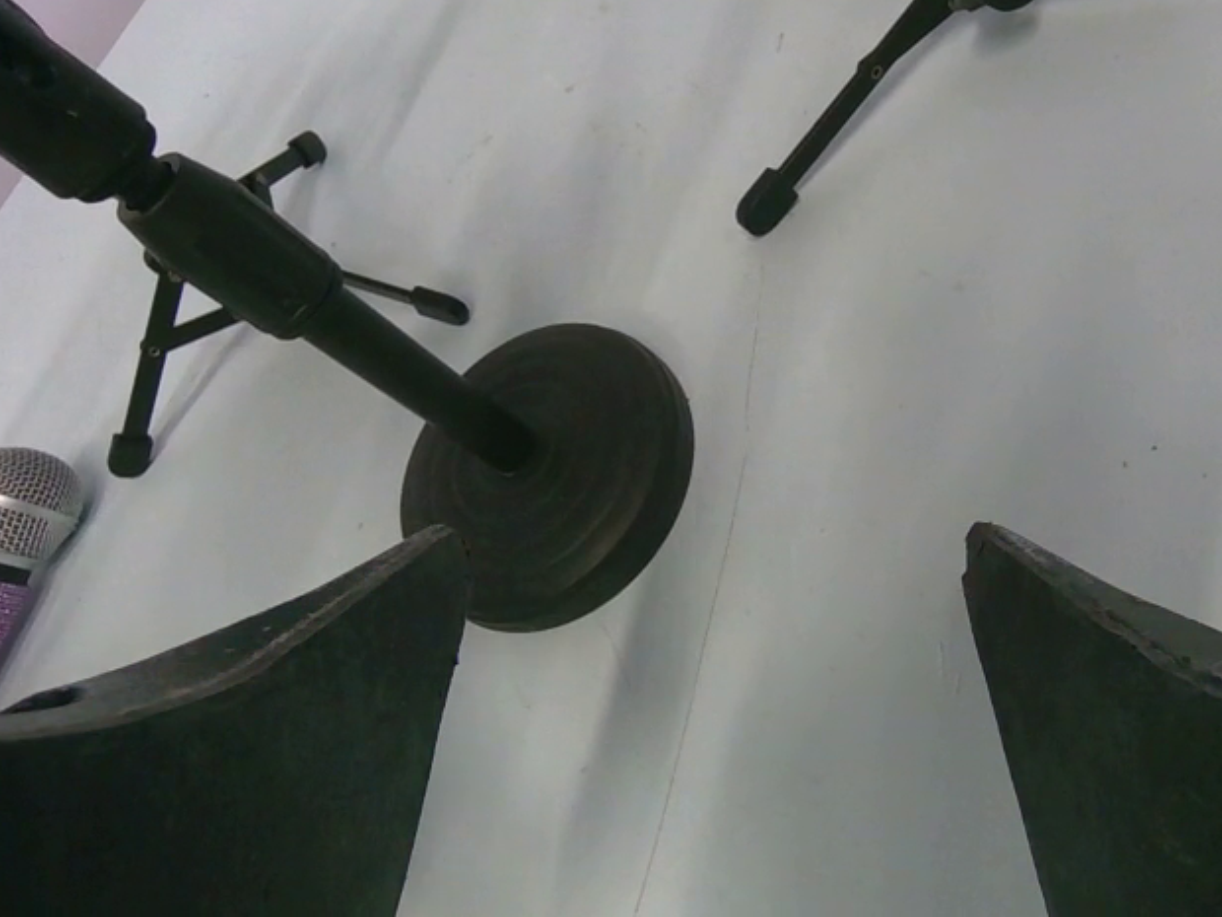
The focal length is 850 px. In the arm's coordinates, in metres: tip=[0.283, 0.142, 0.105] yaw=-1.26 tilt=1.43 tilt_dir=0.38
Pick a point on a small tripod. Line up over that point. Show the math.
Small tripod: pixel (168, 334)
Where the gripper would land: (869, 675)
Error right in the image ≈ -0.290 m
Error up in the image ≈ 0.170 m
Image right, in the arm's axes = (cos(yaw), sin(yaw)) = (cos(-1.26), sin(-1.26)) = (0.306, -0.952)
Image up, in the arm's axes = (-sin(yaw), cos(yaw)) = (0.952, 0.306)
Move = error right * image right + error up * image up = -0.290 * (0.306, -0.952) + 0.170 * (0.952, 0.306) = (0.073, 0.328) m
Target = tip + move = (0.283, 0.142) + (0.073, 0.328) = (0.356, 0.470) m
Distance to move = sqrt(0.073^2 + 0.328^2) = 0.336 m
Lined up before moving (within 0.02 m)? 0.336 >= 0.02, so no
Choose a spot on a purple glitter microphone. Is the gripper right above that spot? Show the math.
Purple glitter microphone: pixel (12, 507)
Where the gripper would land: (869, 675)
Error right in the image ≈ -0.364 m
Error up in the image ≈ 0.101 m
Image right, in the arm's axes = (cos(yaw), sin(yaw)) = (cos(-1.26), sin(-1.26)) = (0.306, -0.952)
Image up, in the arm's axes = (-sin(yaw), cos(yaw)) = (0.952, 0.306)
Move = error right * image right + error up * image up = -0.364 * (0.306, -0.952) + 0.101 * (0.952, 0.306) = (-0.015, 0.377) m
Target = tip + move = (0.283, 0.142) + (-0.015, 0.377) = (0.268, 0.519) m
Distance to move = sqrt((-0.015)^2 + 0.377^2) = 0.377 m
Lined up (within 0.02 m)? 0.377 >= 0.02, so no
